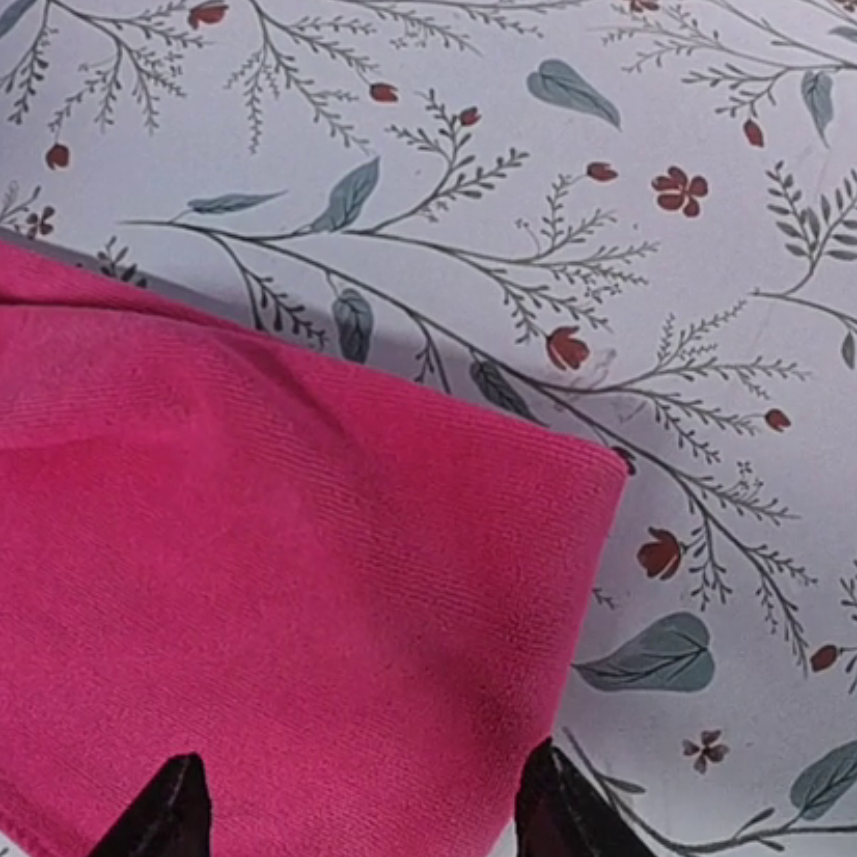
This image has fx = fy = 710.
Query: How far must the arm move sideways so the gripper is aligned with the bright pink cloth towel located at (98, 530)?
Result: Left 6.3 cm
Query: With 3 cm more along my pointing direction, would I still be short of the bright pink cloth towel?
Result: Yes
